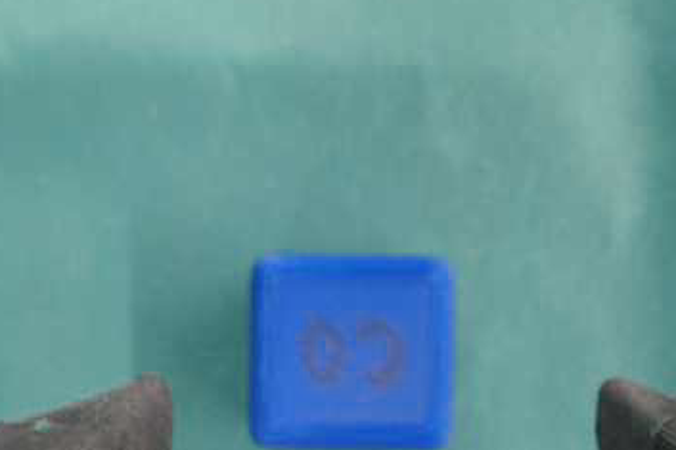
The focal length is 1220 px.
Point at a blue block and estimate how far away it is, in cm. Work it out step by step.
Position in the image: (351, 349)
Edge pixels: (249, 352), (452, 352)
Size in the image = 452 − 249 = 203 px
Real size ≈ 4.0 cm
Depth = focal length × real size ÷ size in the image = 1220 × 4.0 ÷ 203 = 24.0 cm
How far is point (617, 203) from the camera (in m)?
0.283
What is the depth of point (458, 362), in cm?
28.2
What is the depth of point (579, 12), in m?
0.283
